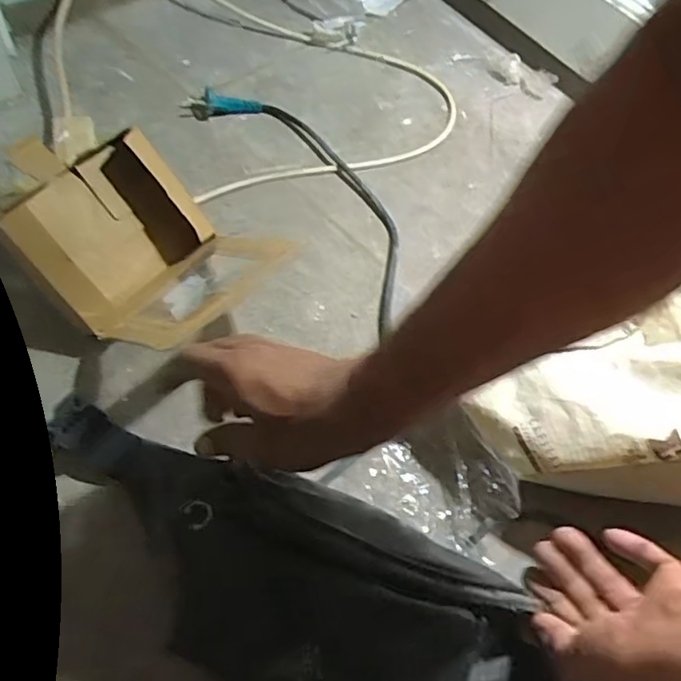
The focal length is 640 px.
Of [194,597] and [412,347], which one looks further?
[194,597]

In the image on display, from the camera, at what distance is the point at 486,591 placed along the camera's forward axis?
41.1 cm

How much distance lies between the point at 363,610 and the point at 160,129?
0.596 metres

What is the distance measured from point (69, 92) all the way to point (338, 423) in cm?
62.9

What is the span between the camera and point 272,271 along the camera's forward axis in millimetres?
563

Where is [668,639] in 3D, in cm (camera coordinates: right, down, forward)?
(16.4, 15.0, 32.6)

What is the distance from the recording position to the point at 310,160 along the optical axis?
0.745 m

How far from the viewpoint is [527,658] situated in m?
0.437

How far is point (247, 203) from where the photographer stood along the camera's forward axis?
714mm

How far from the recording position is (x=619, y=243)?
0.971ft

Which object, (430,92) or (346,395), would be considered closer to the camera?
(346,395)

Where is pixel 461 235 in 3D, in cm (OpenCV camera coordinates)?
(13.3, -11.5, 70.6)

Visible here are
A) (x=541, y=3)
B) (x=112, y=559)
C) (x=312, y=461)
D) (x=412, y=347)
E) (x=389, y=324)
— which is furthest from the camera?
(x=541, y=3)

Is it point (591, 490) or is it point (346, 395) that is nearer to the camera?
point (346, 395)

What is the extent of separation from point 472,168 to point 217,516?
533 millimetres

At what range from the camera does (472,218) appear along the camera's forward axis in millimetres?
721

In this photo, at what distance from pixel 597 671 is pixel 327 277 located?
423mm

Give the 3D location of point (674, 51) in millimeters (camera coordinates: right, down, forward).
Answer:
(135, -117, 261)

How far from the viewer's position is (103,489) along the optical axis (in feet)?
1.731

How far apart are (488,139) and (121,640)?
0.674m

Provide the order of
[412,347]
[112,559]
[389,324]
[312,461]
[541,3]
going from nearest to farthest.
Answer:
[412,347]
[312,461]
[112,559]
[389,324]
[541,3]

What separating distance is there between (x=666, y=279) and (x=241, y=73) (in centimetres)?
66.1

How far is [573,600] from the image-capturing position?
43.3cm
